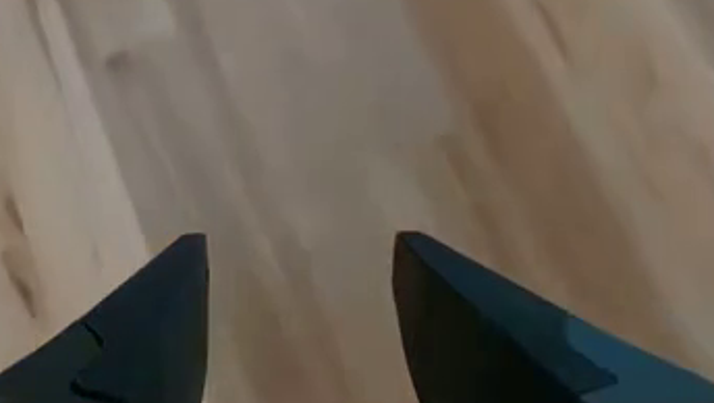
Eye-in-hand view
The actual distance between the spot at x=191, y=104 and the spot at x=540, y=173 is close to 13.6 cm.
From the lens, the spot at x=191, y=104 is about 26.2 cm away.
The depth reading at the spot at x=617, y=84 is 27.1 cm.
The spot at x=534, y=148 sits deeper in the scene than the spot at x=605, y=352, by 19.3 cm.
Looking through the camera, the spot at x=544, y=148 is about 26.6 cm away.
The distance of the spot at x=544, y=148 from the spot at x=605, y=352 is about 20.2 cm.
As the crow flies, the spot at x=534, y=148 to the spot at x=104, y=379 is 22.7 cm.
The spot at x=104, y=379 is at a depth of 6.1 cm.
